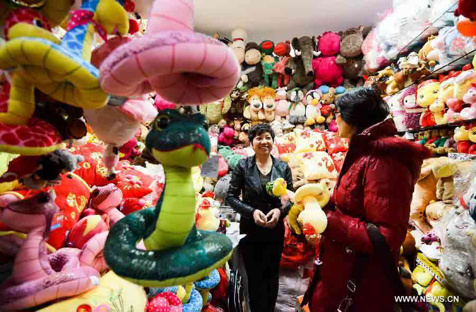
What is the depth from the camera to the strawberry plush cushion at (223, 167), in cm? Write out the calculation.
Edge pixels: (220, 154), (220, 177)
True span across the line of sight ≈ 21.3 cm
Span in pixels = 177 - 154 = 23 px
Focal length ≈ 250 px
Depth = focal length · true span / span in pixels = 250 · 21.3 / 23 = 231.5 cm
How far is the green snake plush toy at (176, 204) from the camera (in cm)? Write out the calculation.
Edge pixels: (167, 109), (167, 286)
True span across the line of sight ≈ 30.5 cm
Span in pixels = 286 - 109 = 177 px
Depth = focal length · true span / span in pixels = 250 · 30.5 / 177 = 43.1 cm
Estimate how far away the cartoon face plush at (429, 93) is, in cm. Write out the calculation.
Edge pixels: (427, 80), (427, 107)
True span across the line of sight ≈ 19.4 cm
Span in pixels = 107 - 80 = 27 px
Depth = focal length · true span / span in pixels = 250 · 19.4 / 27 = 179.6 cm
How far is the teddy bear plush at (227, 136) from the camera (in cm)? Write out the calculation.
Edge pixels: (226, 126), (226, 145)
True span across the line of sight ≈ 25.4 cm
Span in pixels = 145 - 126 = 19 px
Depth = focal length · true span / span in pixels = 250 · 25.4 / 19 = 334.2 cm
